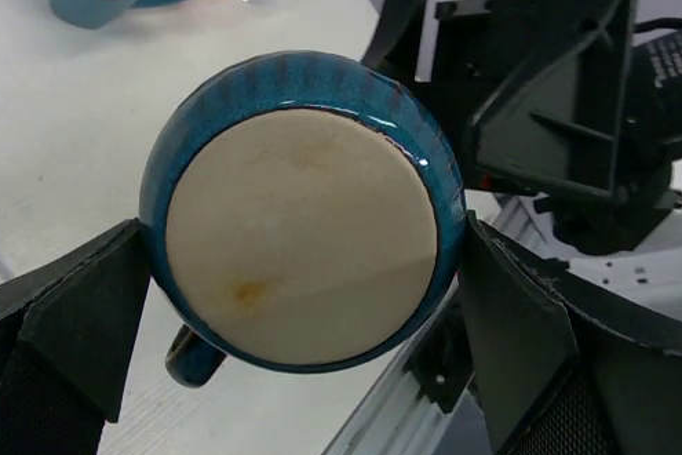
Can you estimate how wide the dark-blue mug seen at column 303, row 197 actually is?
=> roughly 74 mm
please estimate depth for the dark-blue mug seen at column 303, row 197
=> roughly 116 mm
